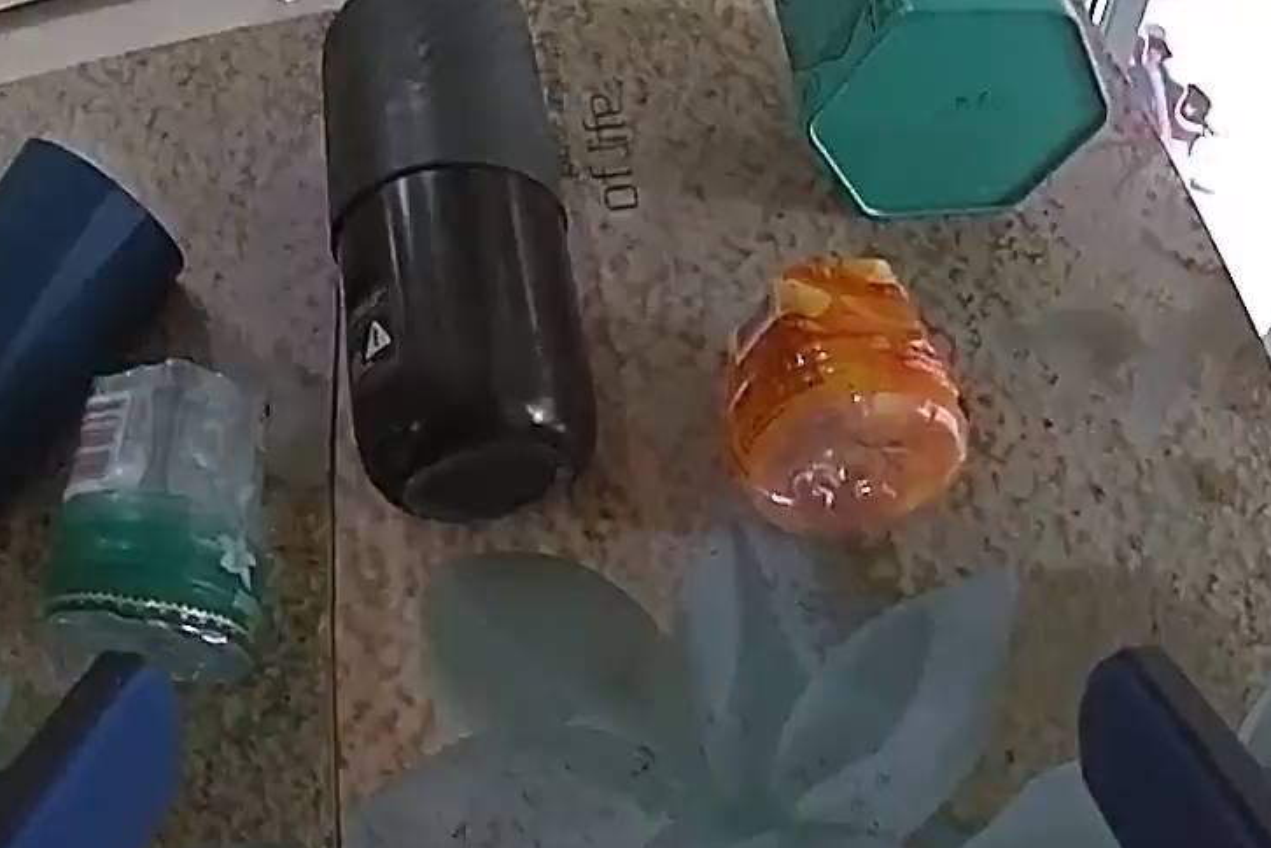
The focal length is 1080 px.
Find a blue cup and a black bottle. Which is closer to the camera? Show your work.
Blue cup: at (58, 275), depth ≈ 31.4 cm
Black bottle: at (466, 354), depth ≈ 27.8 cm
Depths: 27.8 < 31.4
Closer: black bottle
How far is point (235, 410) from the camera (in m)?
0.29
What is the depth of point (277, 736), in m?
0.28
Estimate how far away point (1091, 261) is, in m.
0.36
